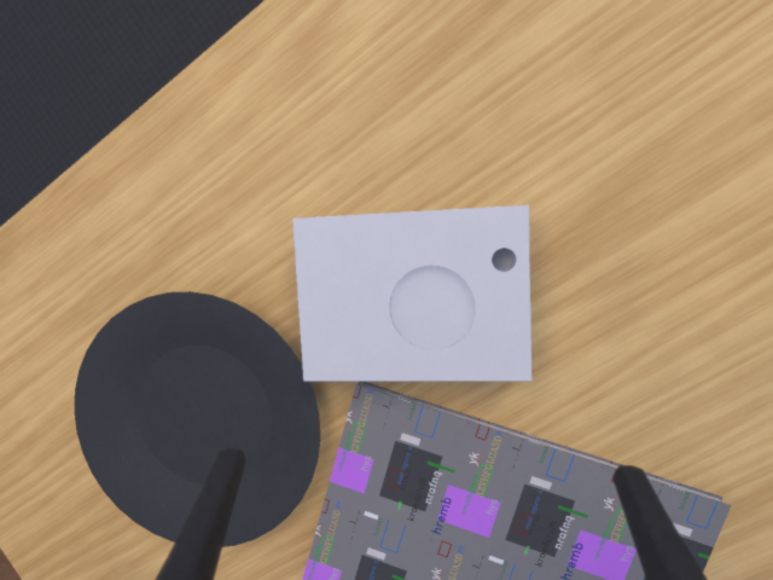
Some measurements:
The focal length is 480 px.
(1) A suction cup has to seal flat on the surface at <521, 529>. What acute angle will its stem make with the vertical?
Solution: 0°
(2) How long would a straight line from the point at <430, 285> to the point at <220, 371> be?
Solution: 0.164 meters
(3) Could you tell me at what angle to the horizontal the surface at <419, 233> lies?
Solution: 0°
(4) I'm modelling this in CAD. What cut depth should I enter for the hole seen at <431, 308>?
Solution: 0.004 meters
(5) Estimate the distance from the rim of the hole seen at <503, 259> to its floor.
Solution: 0.018 meters
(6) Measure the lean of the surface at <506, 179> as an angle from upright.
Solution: 90°
